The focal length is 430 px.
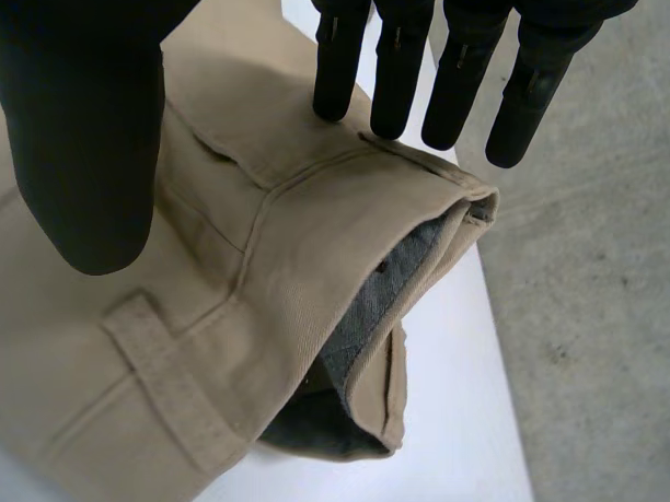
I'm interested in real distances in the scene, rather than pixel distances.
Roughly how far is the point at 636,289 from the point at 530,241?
0.456 ft

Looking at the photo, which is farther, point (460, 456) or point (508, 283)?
point (508, 283)

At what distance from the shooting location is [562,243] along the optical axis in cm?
58.6

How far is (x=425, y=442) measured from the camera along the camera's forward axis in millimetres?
398

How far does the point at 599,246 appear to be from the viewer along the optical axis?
557mm

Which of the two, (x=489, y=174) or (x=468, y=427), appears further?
(x=489, y=174)

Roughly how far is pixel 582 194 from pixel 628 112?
118 mm

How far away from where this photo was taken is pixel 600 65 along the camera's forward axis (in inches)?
23.22

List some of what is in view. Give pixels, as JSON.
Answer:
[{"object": "waistband", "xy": [344, 259]}]

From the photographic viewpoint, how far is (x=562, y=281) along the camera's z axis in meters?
0.579

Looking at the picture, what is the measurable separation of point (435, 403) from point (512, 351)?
228 mm

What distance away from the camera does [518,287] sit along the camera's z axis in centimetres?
61.3

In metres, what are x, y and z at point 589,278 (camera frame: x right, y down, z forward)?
(0.329, 0.035, 0.559)

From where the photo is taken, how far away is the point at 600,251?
0.556m

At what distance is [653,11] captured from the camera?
1.835 ft

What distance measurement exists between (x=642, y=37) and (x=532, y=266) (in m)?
0.330

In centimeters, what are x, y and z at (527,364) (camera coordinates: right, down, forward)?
(26.1, 15.5, 58.9)
